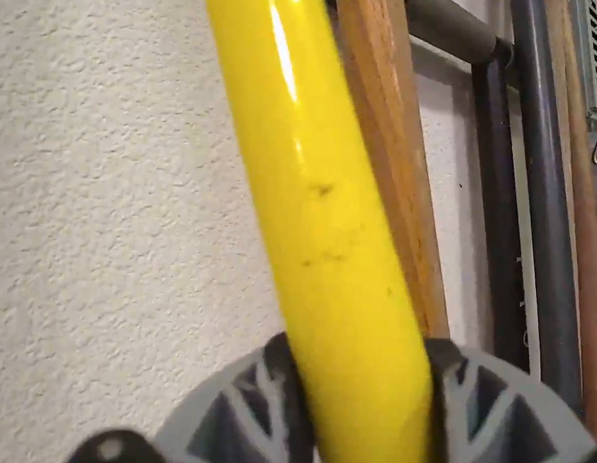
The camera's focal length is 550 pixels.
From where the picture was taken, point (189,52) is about 24.2cm away.
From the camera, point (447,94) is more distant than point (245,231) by 16.7cm.
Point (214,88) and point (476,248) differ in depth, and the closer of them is point (214,88).
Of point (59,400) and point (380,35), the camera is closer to point (59,400).
